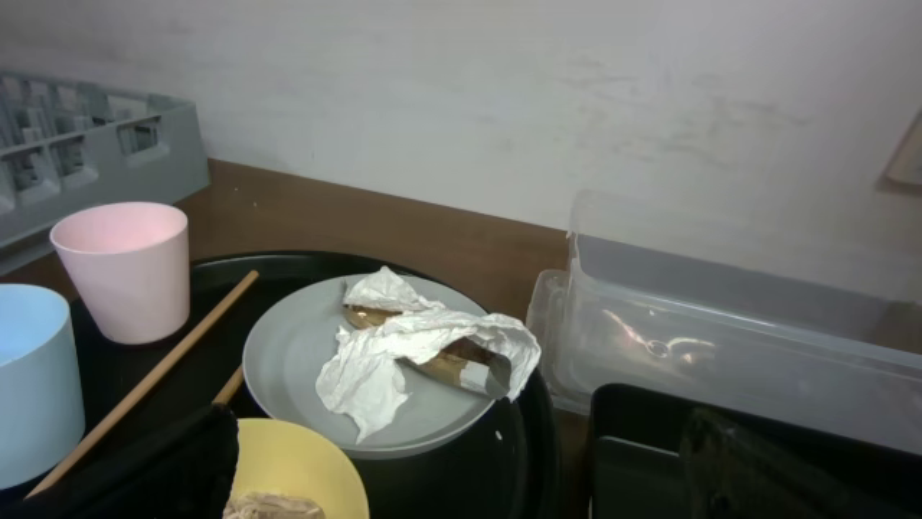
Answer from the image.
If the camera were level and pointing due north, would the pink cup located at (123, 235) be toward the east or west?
West

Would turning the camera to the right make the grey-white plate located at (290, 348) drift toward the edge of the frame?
Yes

